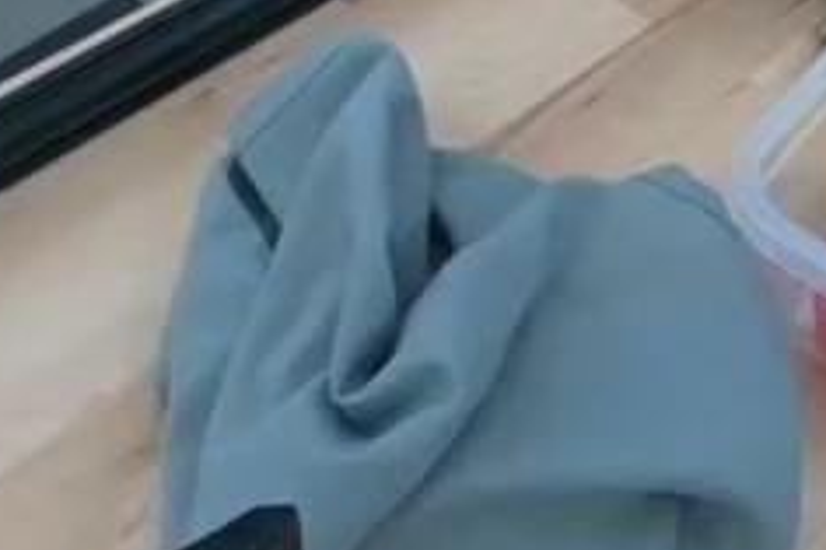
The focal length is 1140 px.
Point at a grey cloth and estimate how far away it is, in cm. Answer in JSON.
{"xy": [477, 411], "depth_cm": 30.6}
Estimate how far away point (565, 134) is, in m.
0.425
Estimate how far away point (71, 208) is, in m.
0.393
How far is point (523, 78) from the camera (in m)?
0.438
